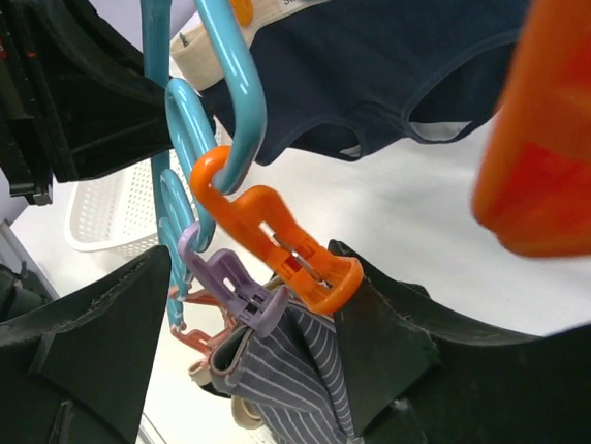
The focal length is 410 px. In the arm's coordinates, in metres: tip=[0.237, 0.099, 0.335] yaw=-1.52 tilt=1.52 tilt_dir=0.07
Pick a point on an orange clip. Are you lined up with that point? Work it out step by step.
Orange clip: pixel (325, 278)
Where the gripper would land, going straight down: (299, 304)
Error right in the image ≈ 0.034 m
Error up in the image ≈ -0.027 m (measured parallel to the ground, though from here the point appears above the landing spot)
Image right, in the arm's axes = (cos(yaw), sin(yaw)) = (cos(-1.52), sin(-1.52)) = (0.051, -0.999)
Image up, in the arm's axes = (-sin(yaw), cos(yaw)) = (0.999, 0.051)
Move = error right × image right + error up × image up = 0.034 × (0.051, -0.999) + (-0.027) × (0.999, 0.051) = (-0.025, -0.035) m
New position = tip + move = (0.237, 0.099) + (-0.025, -0.035) = (0.212, 0.064) m
Distance to move = √((-0.025)² + (-0.035)²) = 0.043 m
Lined up (within 0.02 m)? 0.043 ≥ 0.02, so no
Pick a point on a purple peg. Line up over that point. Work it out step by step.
Purple peg: pixel (258, 308)
Where the gripper would land, going straight down: (299, 304)
Error right in the image ≈ -0.002 m
Error up in the image ≈ -0.017 m
Image right, in the arm's axes = (cos(yaw), sin(yaw)) = (cos(-1.52), sin(-1.52)) = (0.051, -0.999)
Image up, in the arm's axes = (-sin(yaw), cos(yaw)) = (0.999, 0.051)
Move = error right × image right + error up × image up = -0.002 × (0.051, -0.999) + (-0.017) × (0.999, 0.051) = (-0.017, 0.001) m
New position = tip + move = (0.237, 0.099) + (-0.017, 0.001) = (0.220, 0.100) m
Distance to move = √((-0.017)² + 0.001²) = 0.017 m
Lined up already (within 0.02 m)? 0.017 < 0.02, so yes
